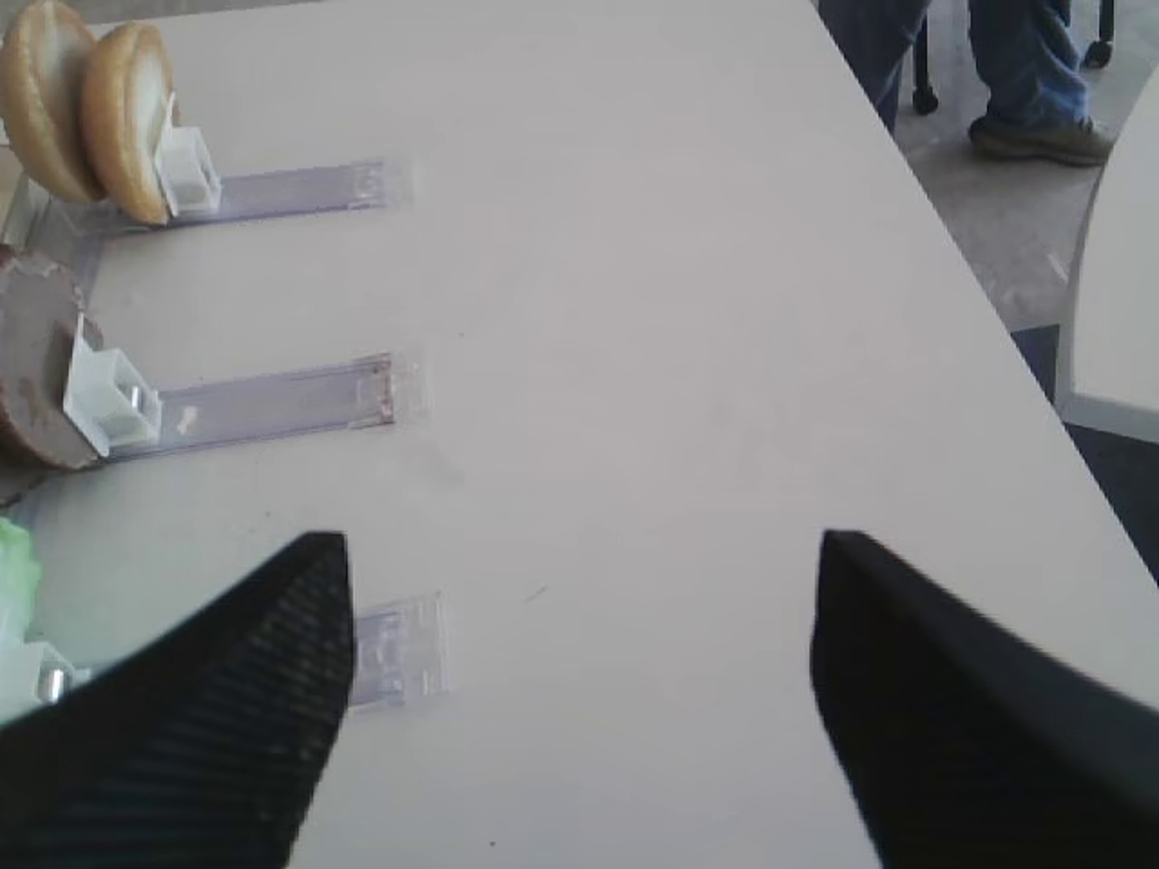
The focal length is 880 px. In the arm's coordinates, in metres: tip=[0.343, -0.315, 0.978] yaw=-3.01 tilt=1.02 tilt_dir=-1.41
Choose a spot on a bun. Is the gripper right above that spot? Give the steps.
Bun: at (127, 91)
Going straight down, the gripper lands at: (605, 866)
Error right in the image ≈ -0.215 m
Error up in the image ≈ 0.310 m
Image right, in the arm's axes = (cos(yaw), sin(yaw)) = (cos(-3.01), sin(-3.01)) = (-0.991, -0.131)
Image up, in the arm's axes = (-sin(yaw), cos(yaw)) = (0.131, -0.991)
Move = error right × image right + error up × image up = -0.215 × (-0.991, -0.131) + 0.310 × (0.131, -0.991) = (0.254, -0.279) m
Target = tip + move = (0.343, -0.315) + (0.254, -0.279) = (0.597, -0.594) m
Length of the move = √(0.254² + (-0.279)²) = 0.377 m
Lined up (within 0.02 m)? 0.377 ≥ 0.02, so no
